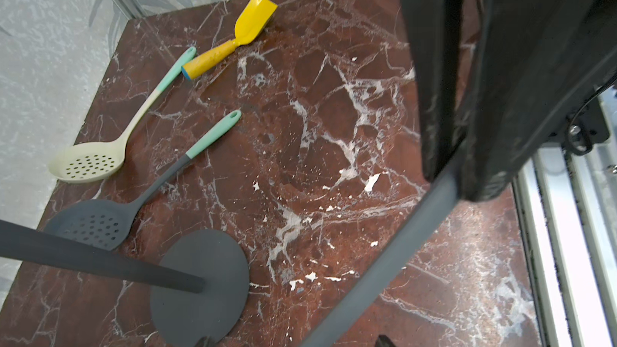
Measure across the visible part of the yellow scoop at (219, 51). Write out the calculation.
True size ≈ 19.7 cm
Endpoints: (191, 79), (270, 1)
Size in pixels = √((270 - 191)² + (79 - 1)²) = 111 px
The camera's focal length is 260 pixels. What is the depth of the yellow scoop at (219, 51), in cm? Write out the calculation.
Depth = focal length × true size / size in pixels = 260 × 19.7 / 111 = 46.1 cm
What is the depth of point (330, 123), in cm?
37.2
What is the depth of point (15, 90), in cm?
43.8
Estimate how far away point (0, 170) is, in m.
0.421
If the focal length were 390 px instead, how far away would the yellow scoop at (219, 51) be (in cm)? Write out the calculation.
Depth = focal length × true size / size in pixels = 390 × 19.7 / 111 = 69.2 cm
